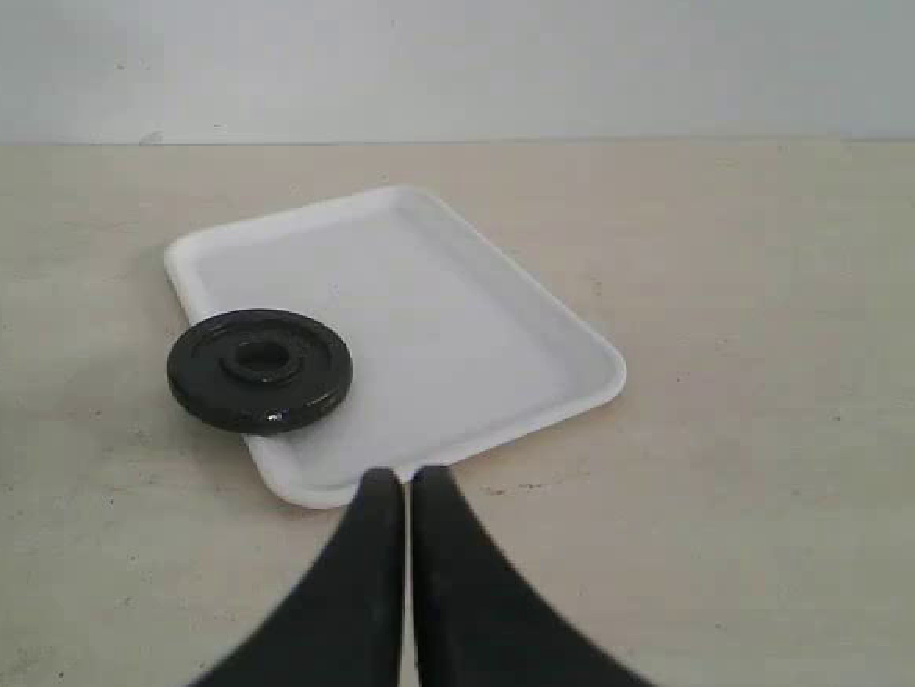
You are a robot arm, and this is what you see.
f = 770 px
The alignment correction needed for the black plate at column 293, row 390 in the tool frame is 55 mm left and 96 mm down.
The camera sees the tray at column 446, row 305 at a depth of 472 mm.
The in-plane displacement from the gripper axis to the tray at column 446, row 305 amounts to 26 mm right and 89 mm down.
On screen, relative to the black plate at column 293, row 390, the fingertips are lower.
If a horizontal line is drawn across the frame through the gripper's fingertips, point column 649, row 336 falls above it.
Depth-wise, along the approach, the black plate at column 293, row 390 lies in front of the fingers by 240 mm.
